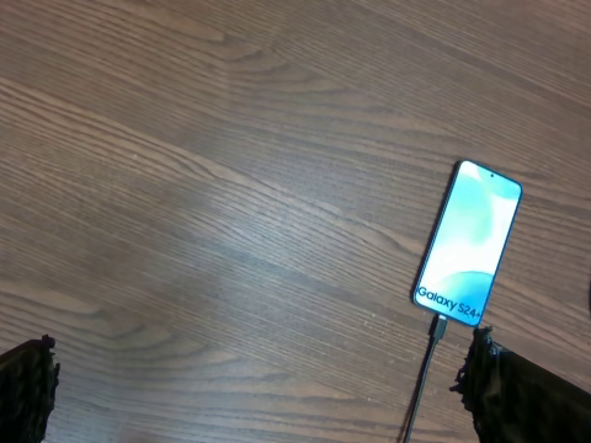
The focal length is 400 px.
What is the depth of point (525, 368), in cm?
7.6
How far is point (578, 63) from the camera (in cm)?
44.3
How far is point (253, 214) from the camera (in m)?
0.379
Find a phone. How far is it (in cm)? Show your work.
Position in the image: (478, 211)
Edges: (444, 314), (492, 172)
Apparent size = sqrt((492 - 444)^2 + (314 - 172)^2) = 150 px
Physical size: about 15.4 cm
Depth = focal length * physical size / apparent size = 400 * 15.4 / 150 = 41.1 cm
